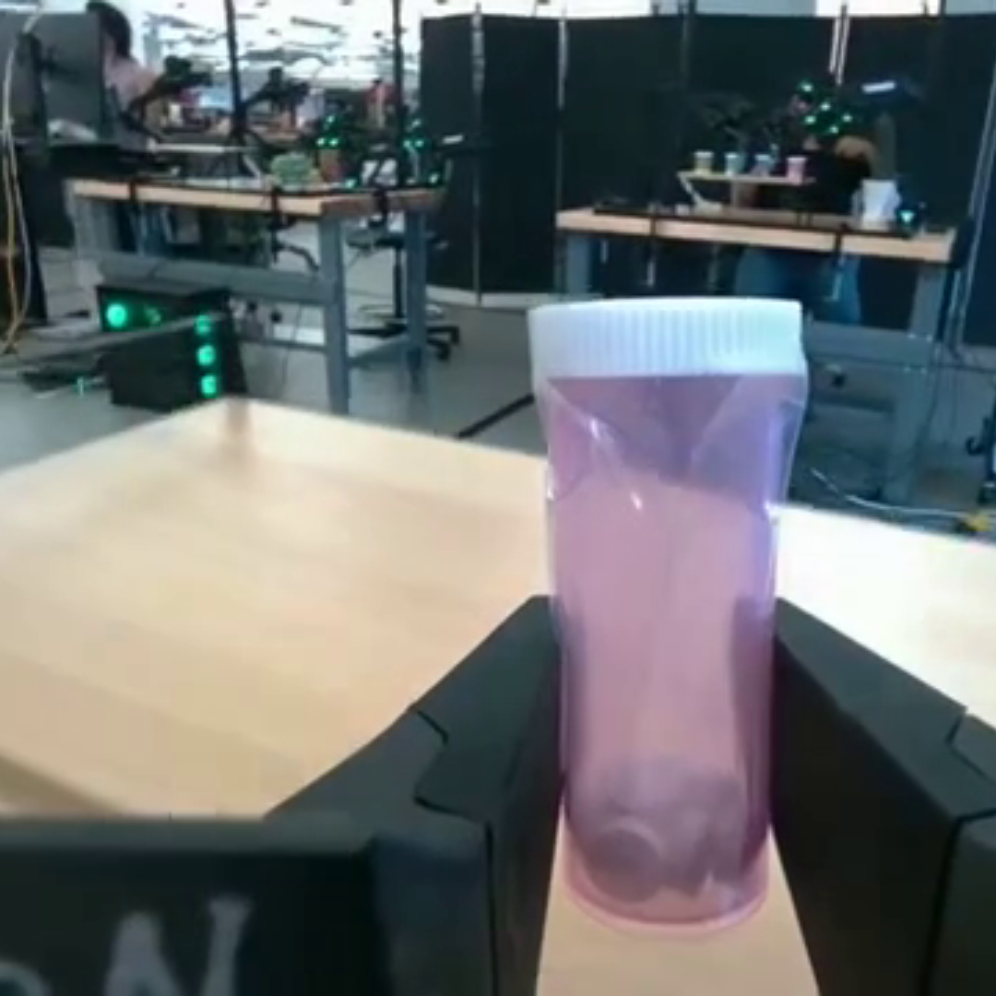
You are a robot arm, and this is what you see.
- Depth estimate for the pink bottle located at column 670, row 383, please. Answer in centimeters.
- 7.9 cm
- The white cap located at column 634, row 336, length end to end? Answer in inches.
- 1.0 in
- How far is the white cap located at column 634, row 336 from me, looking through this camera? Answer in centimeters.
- 7.9 cm
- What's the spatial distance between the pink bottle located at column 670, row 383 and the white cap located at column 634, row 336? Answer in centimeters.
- 0.5 cm
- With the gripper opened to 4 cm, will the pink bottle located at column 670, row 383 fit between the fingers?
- Yes
